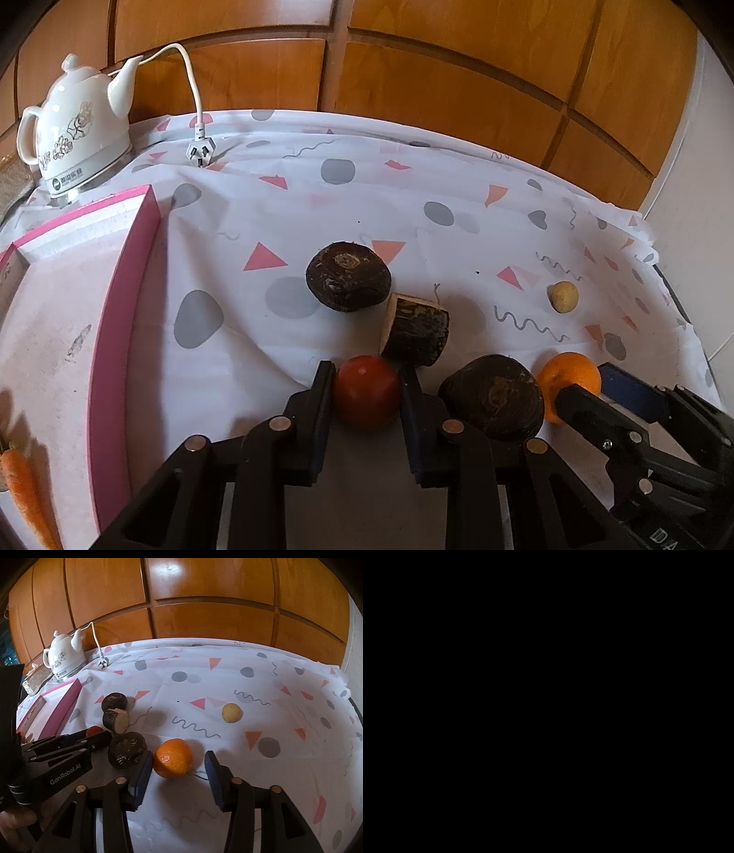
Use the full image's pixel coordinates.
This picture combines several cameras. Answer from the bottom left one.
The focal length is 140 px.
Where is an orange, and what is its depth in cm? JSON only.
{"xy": [173, 758], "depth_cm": 11.0}
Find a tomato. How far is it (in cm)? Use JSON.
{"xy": [94, 730], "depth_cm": 15.8}
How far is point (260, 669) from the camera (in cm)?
24.6
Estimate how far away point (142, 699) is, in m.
0.232
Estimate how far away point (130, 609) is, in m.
0.345
